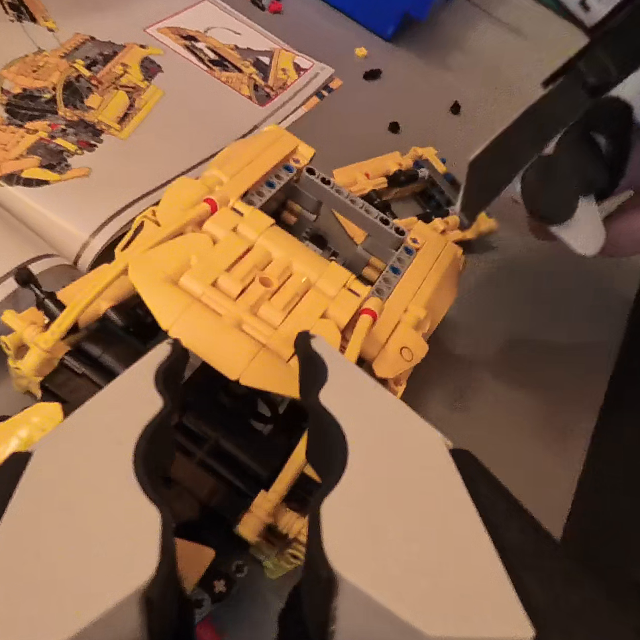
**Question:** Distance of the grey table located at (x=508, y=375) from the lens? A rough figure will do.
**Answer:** 291 millimeters.

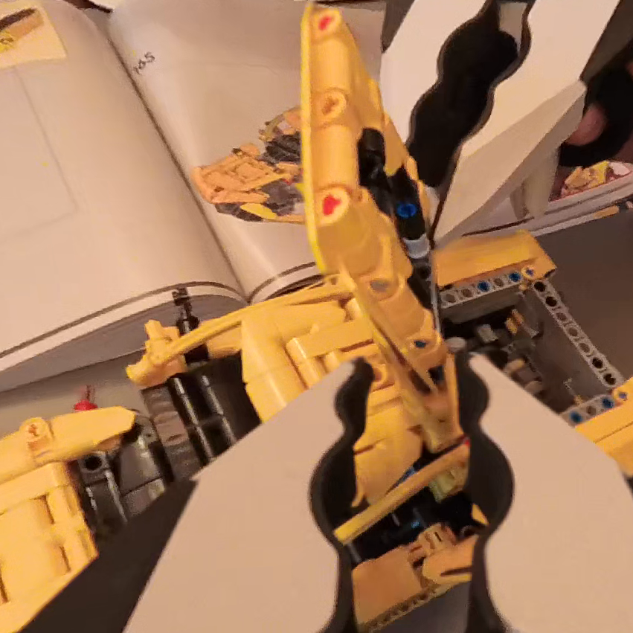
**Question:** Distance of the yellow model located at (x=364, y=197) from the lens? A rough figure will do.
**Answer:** 115 millimeters.

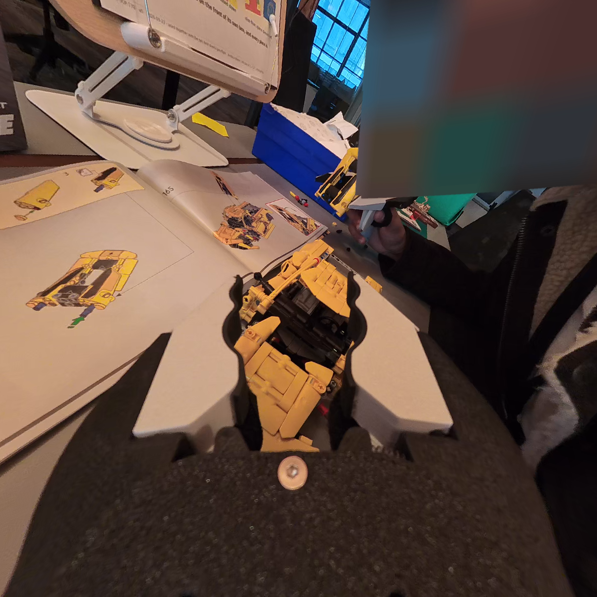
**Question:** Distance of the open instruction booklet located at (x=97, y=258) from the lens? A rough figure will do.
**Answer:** 197 millimeters.

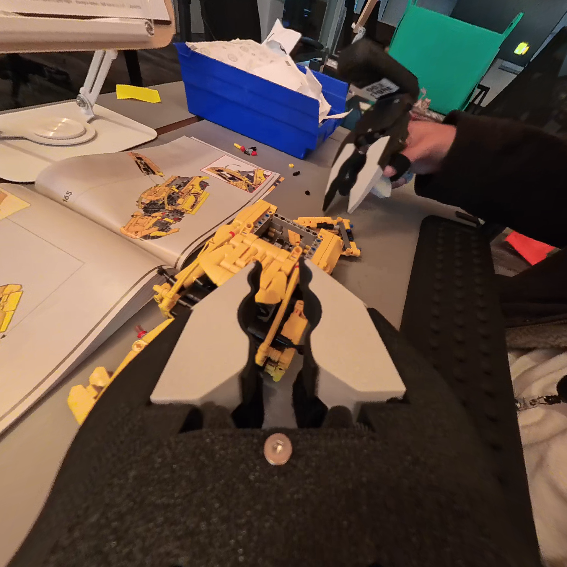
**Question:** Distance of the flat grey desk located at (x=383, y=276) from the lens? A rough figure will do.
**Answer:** 310 millimeters.

